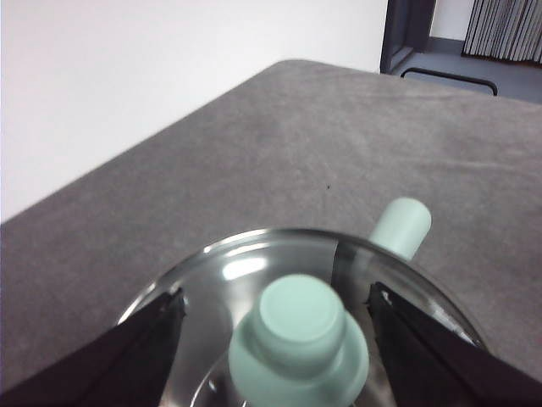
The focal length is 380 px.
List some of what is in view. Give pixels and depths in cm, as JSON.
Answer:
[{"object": "knob", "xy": [298, 335], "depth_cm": 11.9}]

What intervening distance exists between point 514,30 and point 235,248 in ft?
10.691

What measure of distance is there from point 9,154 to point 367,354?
450 millimetres

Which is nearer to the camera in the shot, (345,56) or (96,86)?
(96,86)

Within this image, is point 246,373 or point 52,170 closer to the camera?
point 246,373

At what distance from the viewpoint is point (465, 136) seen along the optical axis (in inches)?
22.03

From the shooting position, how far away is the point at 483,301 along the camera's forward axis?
1.130ft

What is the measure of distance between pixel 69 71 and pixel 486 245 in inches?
19.67

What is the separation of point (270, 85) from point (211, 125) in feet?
0.576

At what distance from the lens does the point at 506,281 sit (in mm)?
361

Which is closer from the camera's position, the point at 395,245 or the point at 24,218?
the point at 395,245

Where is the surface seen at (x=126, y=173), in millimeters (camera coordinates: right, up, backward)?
(-199, 40, -509)

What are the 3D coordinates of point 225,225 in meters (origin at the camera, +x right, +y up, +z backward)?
(-0.058, -0.024, -0.429)

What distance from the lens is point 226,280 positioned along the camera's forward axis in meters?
0.207

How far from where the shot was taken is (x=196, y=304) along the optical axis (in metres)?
0.197

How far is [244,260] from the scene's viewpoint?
0.695ft

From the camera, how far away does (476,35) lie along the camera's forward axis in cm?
286.8

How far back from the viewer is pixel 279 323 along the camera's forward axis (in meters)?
0.121
